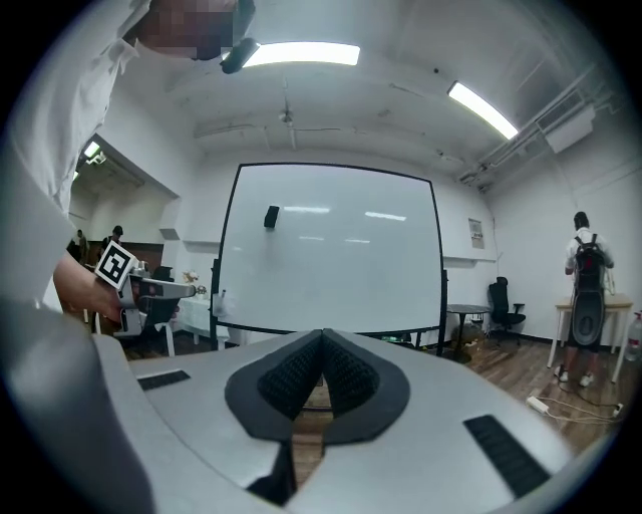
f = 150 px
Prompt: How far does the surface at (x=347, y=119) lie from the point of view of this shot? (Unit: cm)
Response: 179.9 centimetres

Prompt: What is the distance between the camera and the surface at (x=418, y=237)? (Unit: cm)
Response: 77.1 centimetres

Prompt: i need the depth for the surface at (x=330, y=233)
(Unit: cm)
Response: 74.7 centimetres

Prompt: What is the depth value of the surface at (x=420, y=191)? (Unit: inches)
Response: 32.3 inches

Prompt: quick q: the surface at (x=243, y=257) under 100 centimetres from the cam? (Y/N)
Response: Y

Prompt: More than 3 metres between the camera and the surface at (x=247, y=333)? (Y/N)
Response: N

